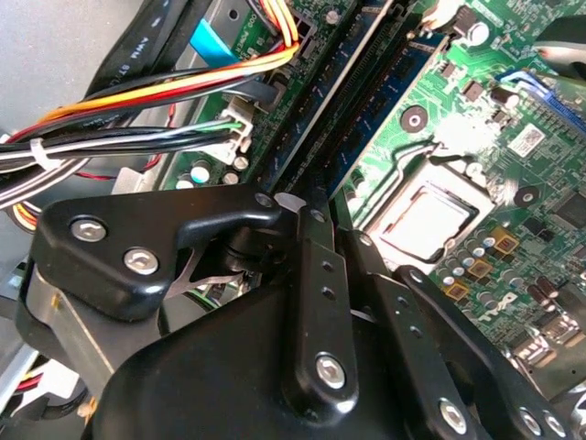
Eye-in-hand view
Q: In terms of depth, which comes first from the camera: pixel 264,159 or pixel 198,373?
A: Pixel 198,373 is closest.
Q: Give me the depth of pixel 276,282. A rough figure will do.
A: Roughly 10 centimeters.
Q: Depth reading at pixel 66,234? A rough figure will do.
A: Approximately 7 centimeters.
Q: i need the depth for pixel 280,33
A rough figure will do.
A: That's 11 centimeters.
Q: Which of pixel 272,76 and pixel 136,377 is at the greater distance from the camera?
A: My answer is pixel 272,76.
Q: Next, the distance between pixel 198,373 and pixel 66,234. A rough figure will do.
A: Looks like 4 centimeters.
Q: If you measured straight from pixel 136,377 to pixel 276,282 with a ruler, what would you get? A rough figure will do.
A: They're about 4 centimeters apart.
